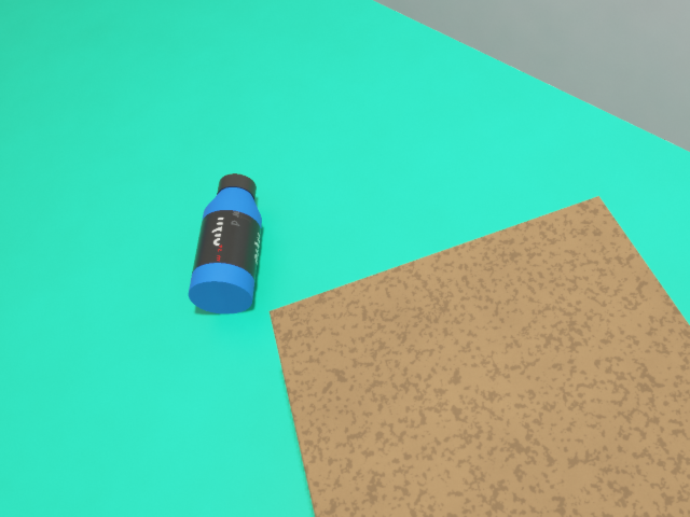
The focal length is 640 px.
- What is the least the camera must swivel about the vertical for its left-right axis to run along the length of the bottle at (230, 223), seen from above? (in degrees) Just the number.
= 89
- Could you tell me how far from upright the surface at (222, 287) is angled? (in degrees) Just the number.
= 1
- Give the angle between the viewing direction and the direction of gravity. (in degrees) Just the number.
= 37
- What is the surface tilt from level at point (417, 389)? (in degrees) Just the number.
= 0
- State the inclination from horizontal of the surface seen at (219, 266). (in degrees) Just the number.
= 15
